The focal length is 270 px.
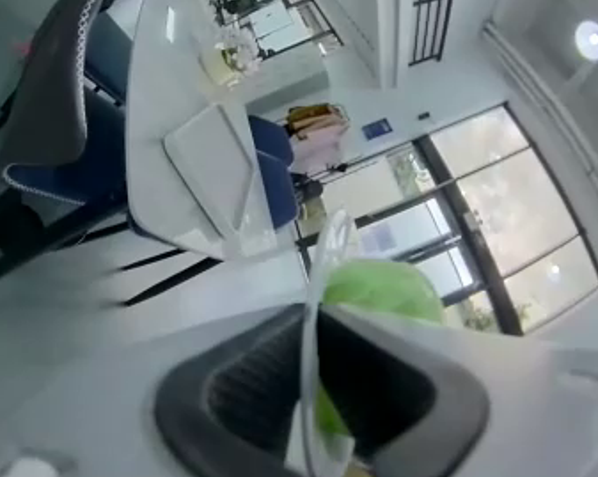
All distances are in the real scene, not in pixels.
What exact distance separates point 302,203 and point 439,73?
3.428 m

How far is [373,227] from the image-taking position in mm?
4171

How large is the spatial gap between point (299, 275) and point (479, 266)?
2763mm

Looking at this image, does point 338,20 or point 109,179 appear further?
point 338,20

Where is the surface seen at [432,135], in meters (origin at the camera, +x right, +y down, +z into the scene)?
(2.278, -1.663, 3.988)

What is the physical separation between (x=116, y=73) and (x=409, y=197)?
13.515ft

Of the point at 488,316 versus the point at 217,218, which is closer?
the point at 217,218

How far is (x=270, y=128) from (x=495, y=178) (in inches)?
159.31

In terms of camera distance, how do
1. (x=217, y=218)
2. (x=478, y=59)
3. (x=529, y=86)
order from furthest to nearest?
(x=478, y=59) > (x=529, y=86) > (x=217, y=218)

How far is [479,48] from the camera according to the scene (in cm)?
362.8

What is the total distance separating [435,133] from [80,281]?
15.807 ft

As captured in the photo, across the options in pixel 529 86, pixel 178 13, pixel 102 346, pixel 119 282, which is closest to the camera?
pixel 178 13

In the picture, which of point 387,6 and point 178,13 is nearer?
point 178,13

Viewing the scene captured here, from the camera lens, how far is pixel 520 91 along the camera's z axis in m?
3.286

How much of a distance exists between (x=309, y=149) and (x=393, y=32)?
2227mm

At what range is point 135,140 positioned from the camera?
0.391 meters

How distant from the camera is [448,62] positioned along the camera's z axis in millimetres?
3792

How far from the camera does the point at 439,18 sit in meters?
2.965

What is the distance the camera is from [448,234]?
12.717 feet

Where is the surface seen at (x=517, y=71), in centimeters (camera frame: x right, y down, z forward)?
(375.6, -260.0, 313.6)

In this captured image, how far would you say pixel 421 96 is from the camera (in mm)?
3912

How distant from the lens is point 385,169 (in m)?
4.154

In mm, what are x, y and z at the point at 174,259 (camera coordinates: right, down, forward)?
(-762, 153, 1598)
